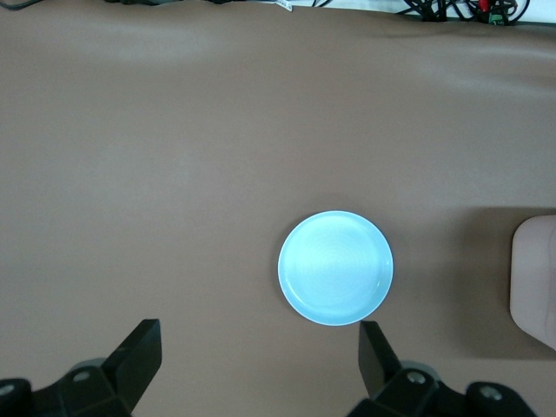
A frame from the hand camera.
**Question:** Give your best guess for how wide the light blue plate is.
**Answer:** 18.7 cm

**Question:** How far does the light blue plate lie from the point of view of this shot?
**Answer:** 55.7 cm

